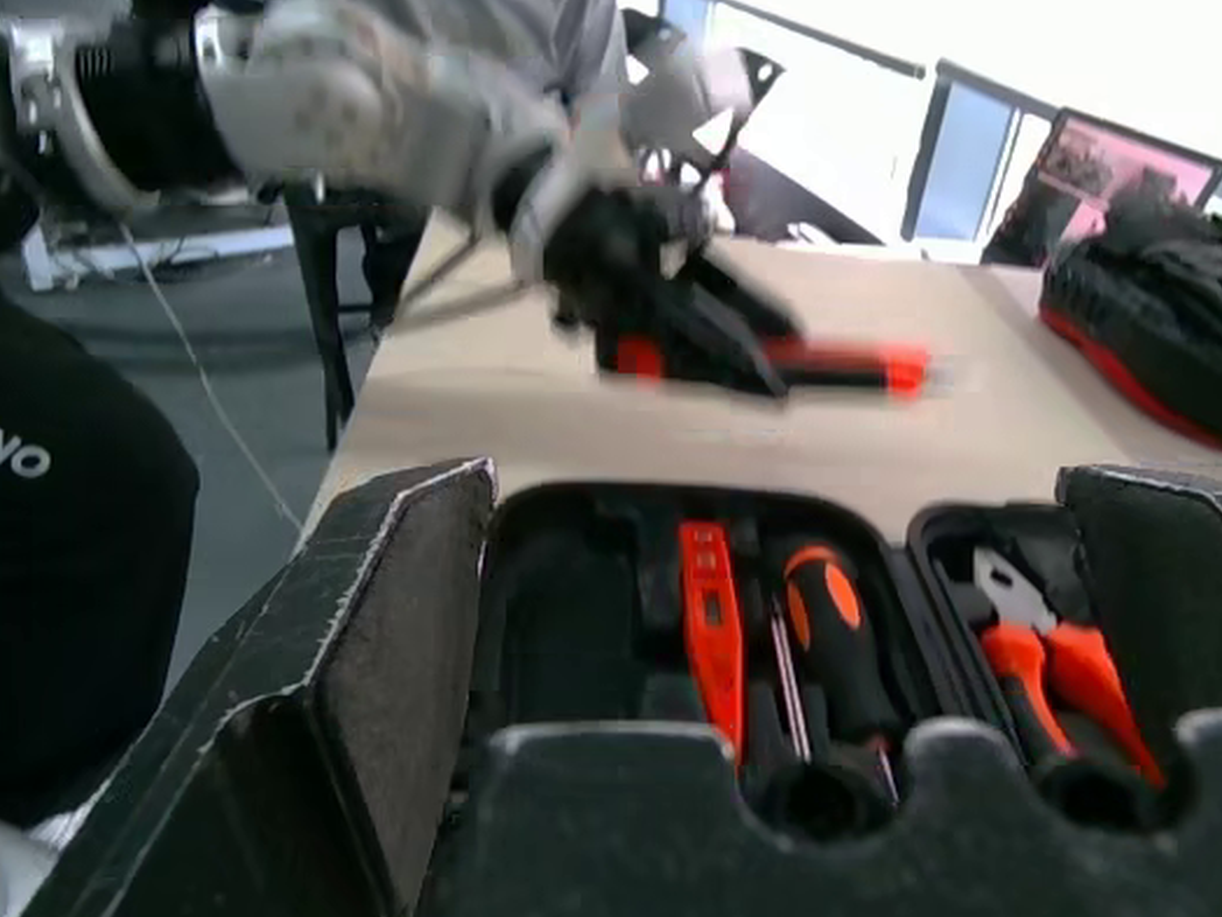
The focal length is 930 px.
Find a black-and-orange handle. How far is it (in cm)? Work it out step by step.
Location: (831, 624)
Edges: (797, 654), (873, 631)
Size in pixels = sqrt((873 - 797)^2 + (654 - 631)^2) = 79 px
Actual size ≈ 2.5 cm
Depth = focal length * actual size / size in pixels = 930 * 2.5 / 79 = 29.4 cm
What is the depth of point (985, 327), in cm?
63.8
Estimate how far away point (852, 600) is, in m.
0.300
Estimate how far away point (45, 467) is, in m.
0.501
